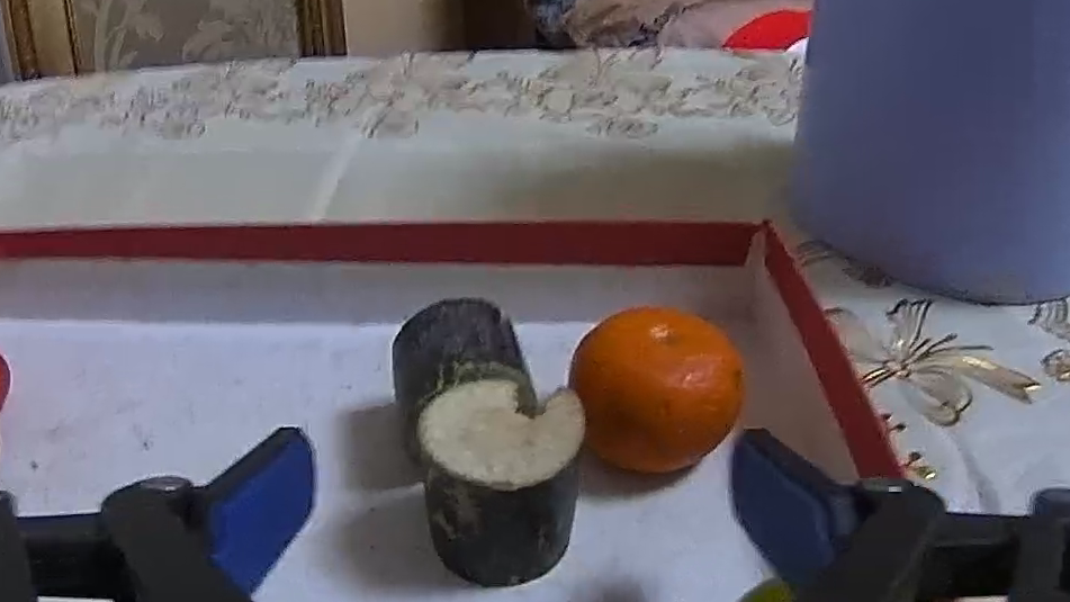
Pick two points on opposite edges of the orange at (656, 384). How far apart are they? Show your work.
Real size ≈ 4.1 cm
Opposite edges: (656, 307), (656, 473)
Apparent size = 473 - 307 = 166 px
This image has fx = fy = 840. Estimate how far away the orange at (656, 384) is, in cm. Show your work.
Distance from the camera = focal length · real size / apparent size = 840 · 4.1 / 166 = 20.7 cm
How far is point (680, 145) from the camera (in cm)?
40.5
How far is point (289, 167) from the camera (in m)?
0.391
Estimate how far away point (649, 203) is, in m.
0.351
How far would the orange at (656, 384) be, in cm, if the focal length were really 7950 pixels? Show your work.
Distance from the camera = focal length · real size / apparent size = 7950 · 4.1 / 166 = 196.4 cm
